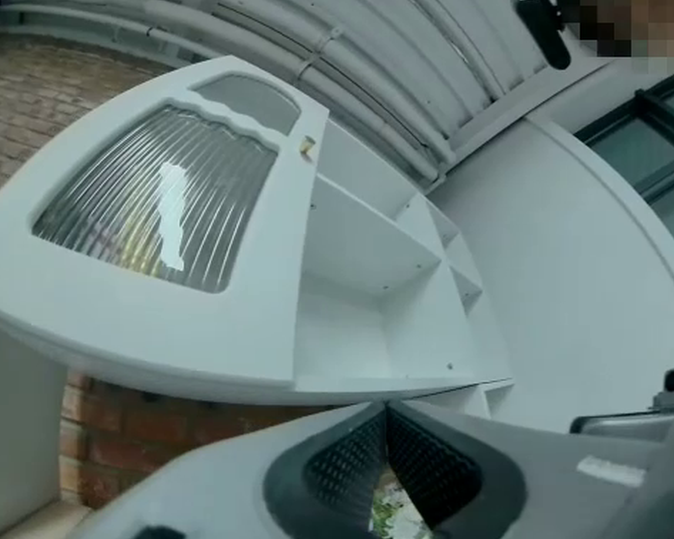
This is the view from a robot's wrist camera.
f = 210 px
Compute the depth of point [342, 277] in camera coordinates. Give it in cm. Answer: Around 57.9 centimeters
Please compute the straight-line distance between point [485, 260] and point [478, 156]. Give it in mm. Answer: Around 840 millimeters
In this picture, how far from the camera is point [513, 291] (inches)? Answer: Around 31.3 inches
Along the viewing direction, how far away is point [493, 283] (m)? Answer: Around 0.896 meters
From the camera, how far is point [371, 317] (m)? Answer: Around 0.598 meters
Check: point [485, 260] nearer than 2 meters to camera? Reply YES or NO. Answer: YES
